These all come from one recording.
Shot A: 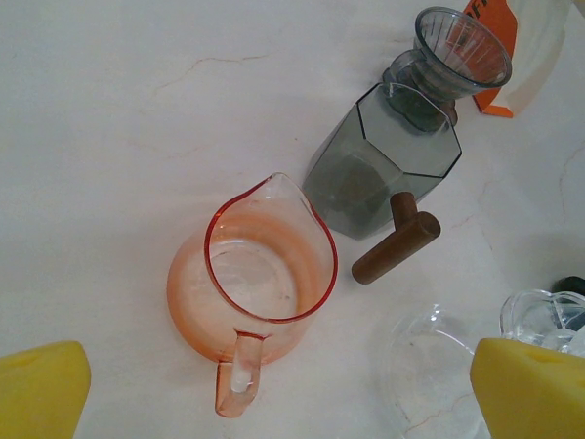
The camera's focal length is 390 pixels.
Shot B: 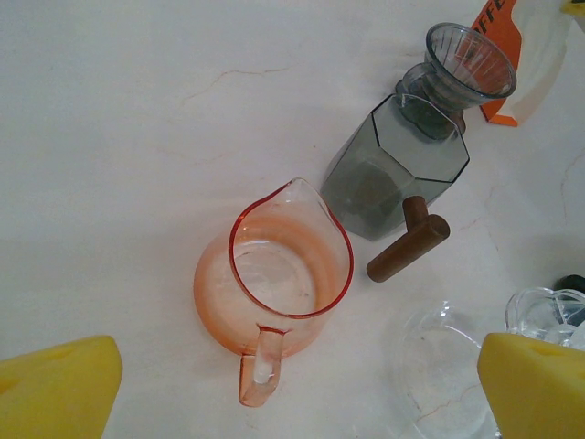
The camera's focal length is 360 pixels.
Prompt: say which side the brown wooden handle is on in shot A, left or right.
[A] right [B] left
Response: A

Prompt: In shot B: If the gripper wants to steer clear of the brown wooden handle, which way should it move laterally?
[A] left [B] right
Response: A

